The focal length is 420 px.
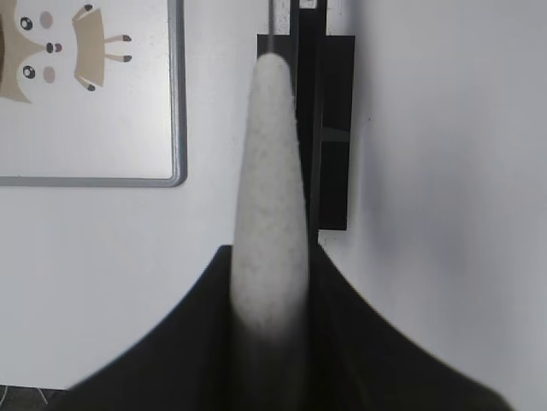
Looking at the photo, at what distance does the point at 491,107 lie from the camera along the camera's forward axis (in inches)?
13.27

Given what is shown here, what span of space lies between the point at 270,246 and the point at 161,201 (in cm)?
28.6

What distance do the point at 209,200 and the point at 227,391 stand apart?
0.28m

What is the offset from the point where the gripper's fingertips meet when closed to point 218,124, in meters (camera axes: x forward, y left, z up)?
(0.231, 0.046, 0.080)

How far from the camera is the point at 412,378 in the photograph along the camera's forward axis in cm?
6.1

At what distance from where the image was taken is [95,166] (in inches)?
14.03

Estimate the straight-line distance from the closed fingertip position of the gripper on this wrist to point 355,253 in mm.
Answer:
248

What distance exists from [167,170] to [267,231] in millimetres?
276

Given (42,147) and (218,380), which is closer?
(218,380)

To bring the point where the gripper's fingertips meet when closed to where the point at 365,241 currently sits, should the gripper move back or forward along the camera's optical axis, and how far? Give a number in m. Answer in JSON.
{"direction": "forward", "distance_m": 0.235}

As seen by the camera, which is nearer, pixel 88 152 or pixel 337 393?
pixel 337 393

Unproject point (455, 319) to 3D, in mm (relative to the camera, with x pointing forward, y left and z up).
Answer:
(360, -154, -111)

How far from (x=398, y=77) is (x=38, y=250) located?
341mm

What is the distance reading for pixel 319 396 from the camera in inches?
3.39

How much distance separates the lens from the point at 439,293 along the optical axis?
35.8 centimetres

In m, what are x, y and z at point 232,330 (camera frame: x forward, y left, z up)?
(0.092, 0.009, -0.031)

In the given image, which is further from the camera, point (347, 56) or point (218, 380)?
point (347, 56)

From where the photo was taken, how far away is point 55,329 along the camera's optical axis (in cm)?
38.1

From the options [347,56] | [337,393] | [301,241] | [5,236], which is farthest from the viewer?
[5,236]

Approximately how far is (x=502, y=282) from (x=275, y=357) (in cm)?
33.2

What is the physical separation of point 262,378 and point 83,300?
0.34 m

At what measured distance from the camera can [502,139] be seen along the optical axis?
1.114 feet

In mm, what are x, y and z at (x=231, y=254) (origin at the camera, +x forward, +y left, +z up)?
(108, 11, -17)

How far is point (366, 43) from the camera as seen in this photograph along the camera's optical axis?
0.34 m

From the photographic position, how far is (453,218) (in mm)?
349

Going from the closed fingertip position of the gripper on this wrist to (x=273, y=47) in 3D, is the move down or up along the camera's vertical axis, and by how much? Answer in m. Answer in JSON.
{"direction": "up", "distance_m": 0.138}

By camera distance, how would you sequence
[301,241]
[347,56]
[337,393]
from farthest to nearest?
[347,56] → [301,241] → [337,393]
